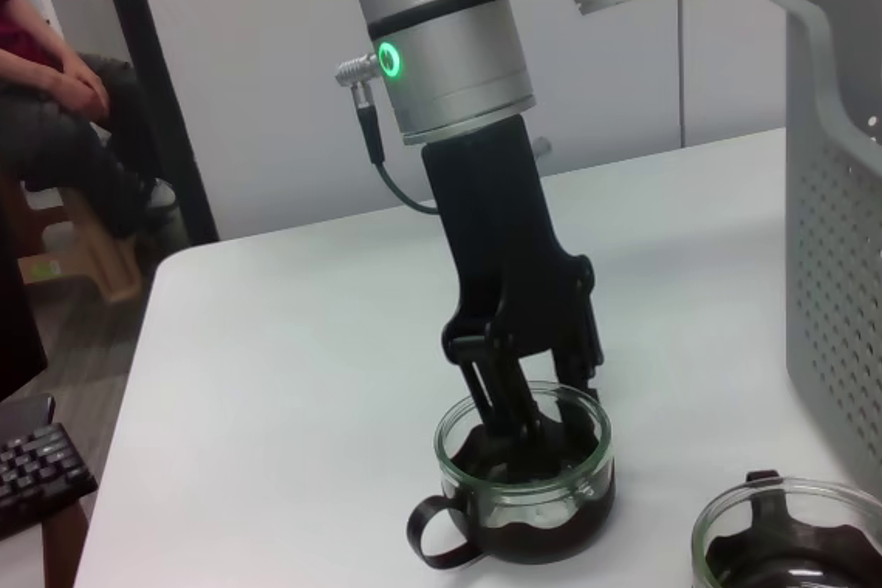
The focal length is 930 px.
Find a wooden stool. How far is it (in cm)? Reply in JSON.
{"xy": [98, 256], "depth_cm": 216.1}
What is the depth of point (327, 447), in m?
0.477
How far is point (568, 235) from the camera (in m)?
0.640
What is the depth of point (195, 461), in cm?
48.4
